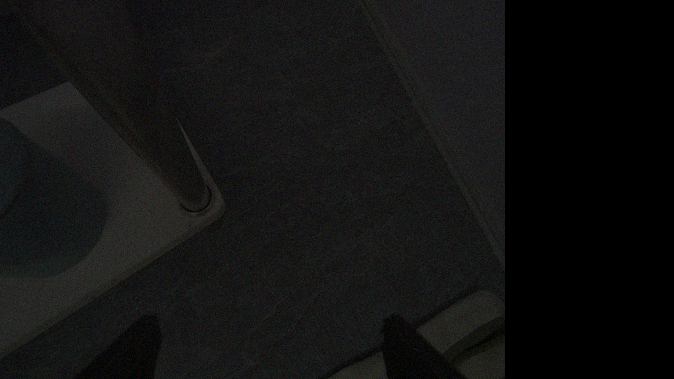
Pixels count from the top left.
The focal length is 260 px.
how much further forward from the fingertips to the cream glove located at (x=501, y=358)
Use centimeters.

approx. 8.7cm

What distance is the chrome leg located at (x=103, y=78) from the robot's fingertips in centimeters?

approx. 10.6cm

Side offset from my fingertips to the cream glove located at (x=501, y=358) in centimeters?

right 21.5cm

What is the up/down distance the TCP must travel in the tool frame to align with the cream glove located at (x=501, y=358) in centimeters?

down 15.5cm

